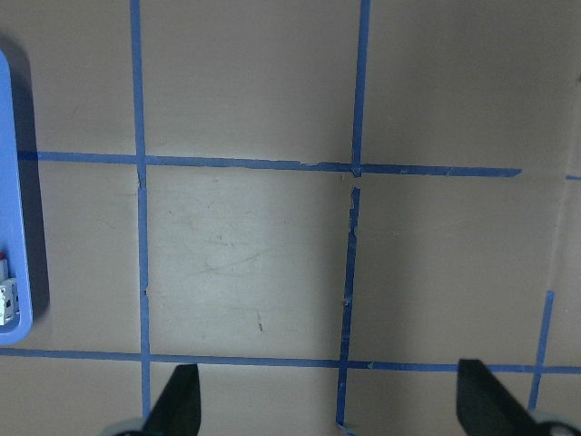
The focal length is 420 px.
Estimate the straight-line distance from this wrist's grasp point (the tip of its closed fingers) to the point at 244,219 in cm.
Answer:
33.2

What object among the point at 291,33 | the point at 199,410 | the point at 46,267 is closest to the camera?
the point at 199,410

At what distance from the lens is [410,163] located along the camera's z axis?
46.9 cm

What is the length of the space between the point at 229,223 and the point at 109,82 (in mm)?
198

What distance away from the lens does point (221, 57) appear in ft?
1.47

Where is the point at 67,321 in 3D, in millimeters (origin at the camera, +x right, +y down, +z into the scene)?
(-269, 121, 502)

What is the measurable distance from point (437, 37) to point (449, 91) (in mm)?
57

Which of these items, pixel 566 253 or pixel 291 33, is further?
pixel 566 253

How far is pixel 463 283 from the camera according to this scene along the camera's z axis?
496 millimetres

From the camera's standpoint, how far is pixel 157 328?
50.5 cm

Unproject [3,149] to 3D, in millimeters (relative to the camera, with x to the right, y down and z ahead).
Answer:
(-307, -75, 444)

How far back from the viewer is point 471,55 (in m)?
0.45

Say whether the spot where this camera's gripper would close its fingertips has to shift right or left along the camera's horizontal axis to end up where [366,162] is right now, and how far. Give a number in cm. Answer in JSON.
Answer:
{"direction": "right", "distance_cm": 6.9}

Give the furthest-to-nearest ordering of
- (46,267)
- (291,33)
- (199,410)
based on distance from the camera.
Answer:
(46,267) > (291,33) > (199,410)

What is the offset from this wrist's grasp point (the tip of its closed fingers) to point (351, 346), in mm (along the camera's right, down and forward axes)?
(59, 96, 350)

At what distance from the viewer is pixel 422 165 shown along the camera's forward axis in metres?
0.47

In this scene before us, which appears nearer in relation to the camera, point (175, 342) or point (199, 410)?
point (199, 410)

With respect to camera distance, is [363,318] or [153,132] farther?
[363,318]

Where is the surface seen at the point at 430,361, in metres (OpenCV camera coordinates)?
(0.168, 0.173, 0.515)

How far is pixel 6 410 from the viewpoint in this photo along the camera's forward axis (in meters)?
0.53

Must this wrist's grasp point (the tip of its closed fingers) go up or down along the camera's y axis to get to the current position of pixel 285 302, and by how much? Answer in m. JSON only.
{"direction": "down", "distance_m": 0.040}

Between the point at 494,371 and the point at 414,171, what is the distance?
0.886ft

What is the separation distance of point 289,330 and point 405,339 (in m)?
0.14

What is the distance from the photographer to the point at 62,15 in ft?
1.44

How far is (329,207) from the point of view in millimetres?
478

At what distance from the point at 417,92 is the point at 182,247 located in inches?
12.31

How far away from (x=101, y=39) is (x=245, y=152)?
19.0 centimetres
